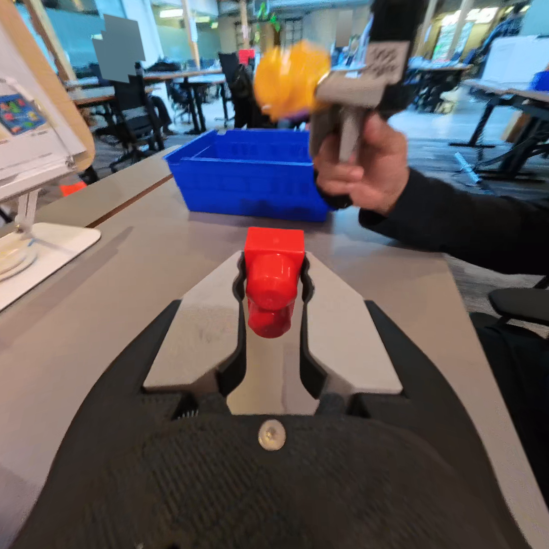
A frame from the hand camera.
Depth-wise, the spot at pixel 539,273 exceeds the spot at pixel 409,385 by 29 cm.
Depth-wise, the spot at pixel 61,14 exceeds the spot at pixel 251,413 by 419 cm.
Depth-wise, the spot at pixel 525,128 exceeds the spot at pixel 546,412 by 188 cm.
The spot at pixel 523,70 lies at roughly 232 cm from the camera.
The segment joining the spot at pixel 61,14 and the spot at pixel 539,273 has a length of 778 cm.
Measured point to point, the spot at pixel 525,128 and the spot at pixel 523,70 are 69 cm apart.
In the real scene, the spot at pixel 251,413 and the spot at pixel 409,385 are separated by 16 cm, point to point.
